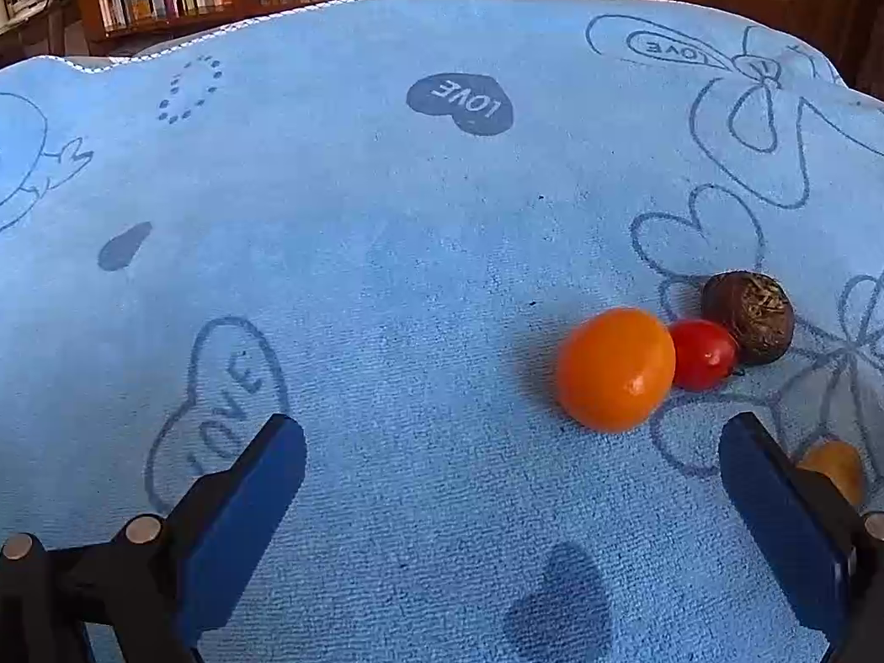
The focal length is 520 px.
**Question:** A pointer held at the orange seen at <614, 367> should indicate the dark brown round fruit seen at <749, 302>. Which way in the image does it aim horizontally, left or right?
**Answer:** right

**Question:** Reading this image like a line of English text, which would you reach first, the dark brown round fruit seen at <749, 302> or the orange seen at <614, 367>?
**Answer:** the orange

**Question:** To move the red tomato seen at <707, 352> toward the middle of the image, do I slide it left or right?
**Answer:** left

